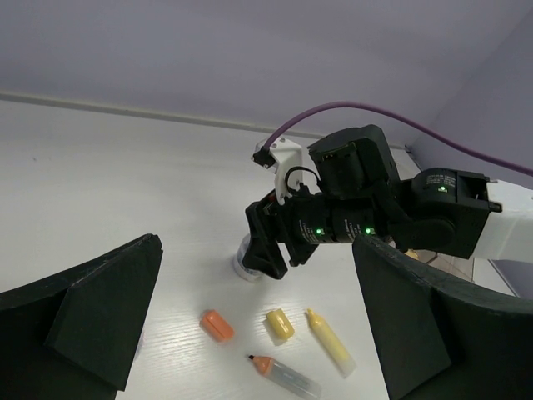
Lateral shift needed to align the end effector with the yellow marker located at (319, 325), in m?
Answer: right 0.080 m
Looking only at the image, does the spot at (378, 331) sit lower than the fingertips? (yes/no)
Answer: yes
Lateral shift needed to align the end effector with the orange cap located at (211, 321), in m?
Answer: left 0.067 m
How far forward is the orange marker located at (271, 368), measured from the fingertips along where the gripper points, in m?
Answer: 0.015 m
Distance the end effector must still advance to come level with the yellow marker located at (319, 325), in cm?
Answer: 8.0 cm
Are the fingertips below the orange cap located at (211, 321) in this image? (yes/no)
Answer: no
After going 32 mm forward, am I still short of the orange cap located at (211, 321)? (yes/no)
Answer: yes
